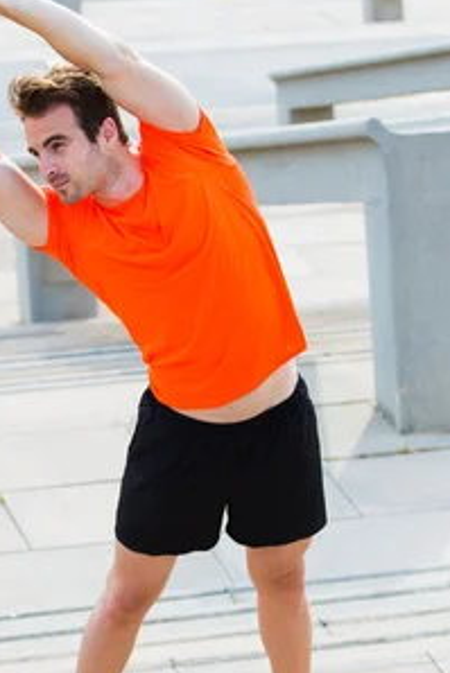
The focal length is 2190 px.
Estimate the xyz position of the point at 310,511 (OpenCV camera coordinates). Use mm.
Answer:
(187, 381, 4772)

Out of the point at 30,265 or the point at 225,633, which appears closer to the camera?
the point at 225,633

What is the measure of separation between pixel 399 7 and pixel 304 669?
576 inches

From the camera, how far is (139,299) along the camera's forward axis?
4.52 metres

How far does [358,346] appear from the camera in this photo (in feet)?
28.4

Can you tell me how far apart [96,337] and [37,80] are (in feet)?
15.5

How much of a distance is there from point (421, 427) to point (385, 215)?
766 millimetres

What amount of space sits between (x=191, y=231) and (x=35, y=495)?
2.98m

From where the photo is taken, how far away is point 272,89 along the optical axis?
602 inches

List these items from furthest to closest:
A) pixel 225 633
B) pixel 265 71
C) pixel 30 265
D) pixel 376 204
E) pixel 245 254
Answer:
pixel 265 71 → pixel 30 265 → pixel 376 204 → pixel 225 633 → pixel 245 254

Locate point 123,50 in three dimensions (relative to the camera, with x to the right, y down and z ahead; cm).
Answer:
(-20, -57, 440)

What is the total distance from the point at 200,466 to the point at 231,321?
1.11 ft

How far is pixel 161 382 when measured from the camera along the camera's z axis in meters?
4.61

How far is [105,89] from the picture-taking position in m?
4.42

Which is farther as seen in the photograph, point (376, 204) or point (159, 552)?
point (376, 204)

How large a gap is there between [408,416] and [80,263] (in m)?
3.37

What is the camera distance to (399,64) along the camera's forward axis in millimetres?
11972

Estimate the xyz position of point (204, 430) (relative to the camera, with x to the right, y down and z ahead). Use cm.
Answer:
(-4, 20, 464)

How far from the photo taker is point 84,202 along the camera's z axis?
4.50 m

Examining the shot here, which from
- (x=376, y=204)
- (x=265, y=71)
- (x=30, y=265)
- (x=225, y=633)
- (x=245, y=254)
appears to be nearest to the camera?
(x=245, y=254)

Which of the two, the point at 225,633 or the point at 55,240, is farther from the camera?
the point at 225,633

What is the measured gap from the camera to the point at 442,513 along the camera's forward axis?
705 cm

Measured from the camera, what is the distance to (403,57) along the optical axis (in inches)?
468
